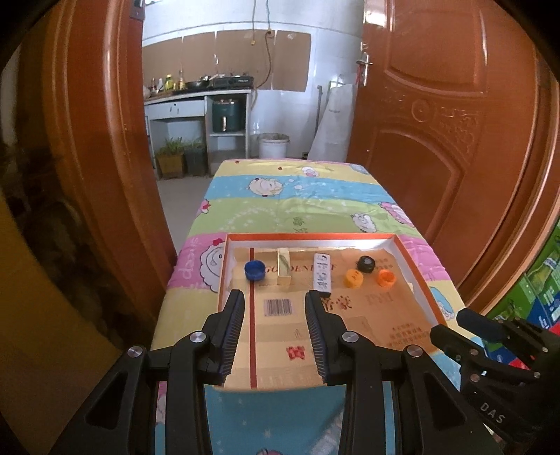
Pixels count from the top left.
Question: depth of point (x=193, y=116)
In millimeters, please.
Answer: 1538 millimeters

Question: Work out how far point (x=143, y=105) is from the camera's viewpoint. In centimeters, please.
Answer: 18.9 centimeters

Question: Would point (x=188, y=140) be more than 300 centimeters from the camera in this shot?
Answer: No

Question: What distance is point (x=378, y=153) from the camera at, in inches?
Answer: 33.2 inches

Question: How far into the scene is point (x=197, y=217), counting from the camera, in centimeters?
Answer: 42.5 centimeters

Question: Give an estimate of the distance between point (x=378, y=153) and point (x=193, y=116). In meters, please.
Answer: 1.515 meters

